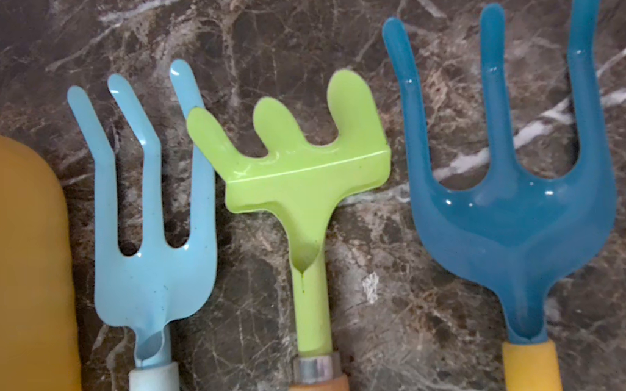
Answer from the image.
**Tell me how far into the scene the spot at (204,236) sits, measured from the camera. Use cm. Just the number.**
18.0

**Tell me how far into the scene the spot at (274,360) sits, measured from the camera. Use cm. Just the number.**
17.2

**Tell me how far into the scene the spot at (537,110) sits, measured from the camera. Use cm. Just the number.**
14.8

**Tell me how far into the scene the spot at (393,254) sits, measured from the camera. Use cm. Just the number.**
16.1

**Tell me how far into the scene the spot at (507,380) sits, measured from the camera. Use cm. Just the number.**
12.9

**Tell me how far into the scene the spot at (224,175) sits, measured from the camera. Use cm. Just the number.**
18.0

